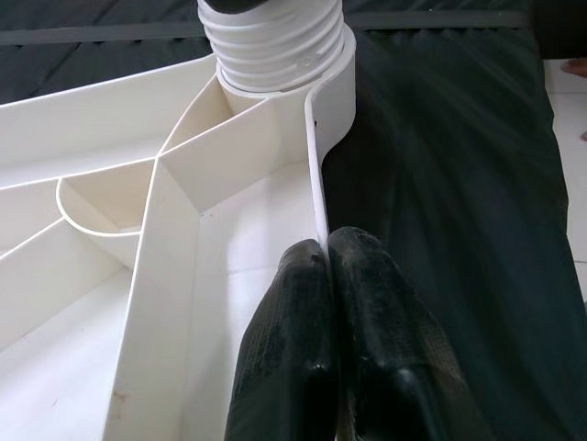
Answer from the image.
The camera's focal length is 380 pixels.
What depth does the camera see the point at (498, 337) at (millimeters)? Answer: Roughly 118 mm.
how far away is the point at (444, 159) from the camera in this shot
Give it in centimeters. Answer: I'd say 16.2 cm.
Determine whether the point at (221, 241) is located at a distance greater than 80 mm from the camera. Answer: Yes
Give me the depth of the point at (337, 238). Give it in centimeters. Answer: I'd say 8.2 cm.
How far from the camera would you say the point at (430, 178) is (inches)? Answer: Estimated at 6.2 in.
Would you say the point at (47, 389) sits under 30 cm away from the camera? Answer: Yes
